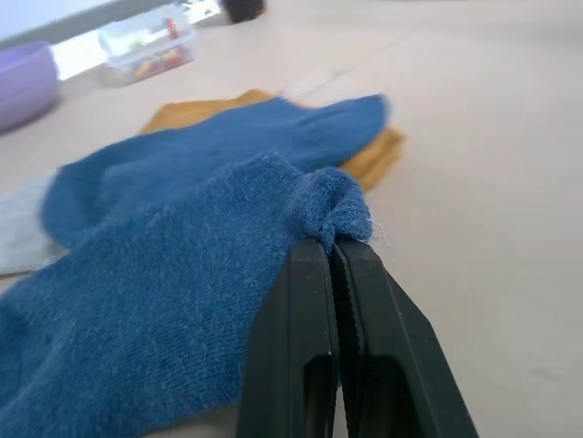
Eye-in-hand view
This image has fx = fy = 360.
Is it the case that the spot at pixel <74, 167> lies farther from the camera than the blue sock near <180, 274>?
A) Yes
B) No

A

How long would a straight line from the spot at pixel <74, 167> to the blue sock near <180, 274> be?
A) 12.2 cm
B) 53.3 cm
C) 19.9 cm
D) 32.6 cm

A

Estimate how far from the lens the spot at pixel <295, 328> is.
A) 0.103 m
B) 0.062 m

B

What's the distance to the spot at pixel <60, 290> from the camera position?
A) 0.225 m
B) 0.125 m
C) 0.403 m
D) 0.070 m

B

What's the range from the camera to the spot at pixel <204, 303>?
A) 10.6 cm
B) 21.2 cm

A

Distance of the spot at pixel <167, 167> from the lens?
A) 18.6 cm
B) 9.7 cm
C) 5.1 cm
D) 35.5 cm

A

